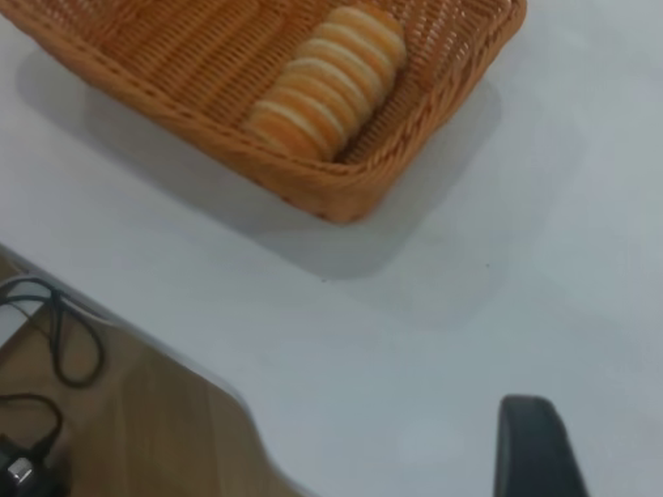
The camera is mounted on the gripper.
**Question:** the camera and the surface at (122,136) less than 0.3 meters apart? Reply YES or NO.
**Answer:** NO

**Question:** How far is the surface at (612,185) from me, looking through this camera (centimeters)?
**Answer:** 52.0 centimeters

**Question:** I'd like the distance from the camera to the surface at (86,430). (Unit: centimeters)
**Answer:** 142.4 centimeters

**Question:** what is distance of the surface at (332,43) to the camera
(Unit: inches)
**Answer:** 19.9 inches

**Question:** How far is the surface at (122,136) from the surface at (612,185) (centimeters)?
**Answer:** 32.4 centimeters

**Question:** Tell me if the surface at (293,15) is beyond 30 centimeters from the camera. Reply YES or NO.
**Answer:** YES

